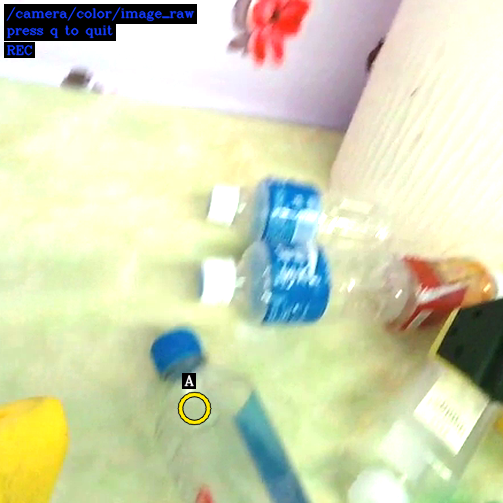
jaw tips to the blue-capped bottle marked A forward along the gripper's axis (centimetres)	10
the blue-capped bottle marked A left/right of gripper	left
